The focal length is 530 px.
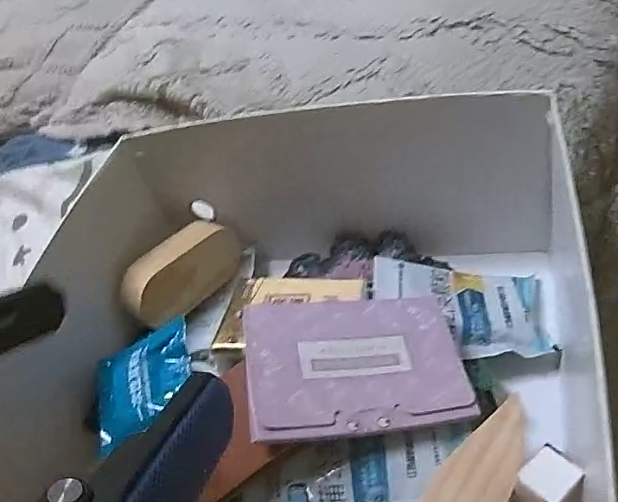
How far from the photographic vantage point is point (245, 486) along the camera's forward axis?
0.678 feet

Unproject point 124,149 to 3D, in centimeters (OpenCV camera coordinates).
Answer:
(-12.2, -6.2, 32.7)

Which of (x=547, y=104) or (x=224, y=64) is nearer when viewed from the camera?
(x=547, y=104)

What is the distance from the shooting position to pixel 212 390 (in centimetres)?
10.8

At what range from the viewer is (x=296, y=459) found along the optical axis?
21.4cm

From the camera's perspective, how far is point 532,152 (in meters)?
0.253

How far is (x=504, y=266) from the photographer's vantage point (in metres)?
0.306

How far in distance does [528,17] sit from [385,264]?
17.1 cm

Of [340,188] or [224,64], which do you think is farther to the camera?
[224,64]

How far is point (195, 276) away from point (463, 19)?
23.3cm

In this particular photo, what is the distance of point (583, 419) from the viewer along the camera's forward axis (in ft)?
0.533

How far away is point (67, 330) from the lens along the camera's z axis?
277 mm

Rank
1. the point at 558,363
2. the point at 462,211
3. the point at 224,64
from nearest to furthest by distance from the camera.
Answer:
the point at 558,363, the point at 462,211, the point at 224,64

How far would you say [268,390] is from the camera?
0.212 metres

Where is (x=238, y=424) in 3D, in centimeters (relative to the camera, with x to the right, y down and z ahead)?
(-3.1, 7.0, 21.1)

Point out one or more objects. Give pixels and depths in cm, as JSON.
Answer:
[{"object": "white box", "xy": [368, 148], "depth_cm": 28.4}, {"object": "purple card", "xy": [361, 356], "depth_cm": 22.8}, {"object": "oval wooden case", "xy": [179, 270], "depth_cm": 32.2}]

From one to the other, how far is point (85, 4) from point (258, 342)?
0.712 m

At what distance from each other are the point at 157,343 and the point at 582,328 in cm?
21.3
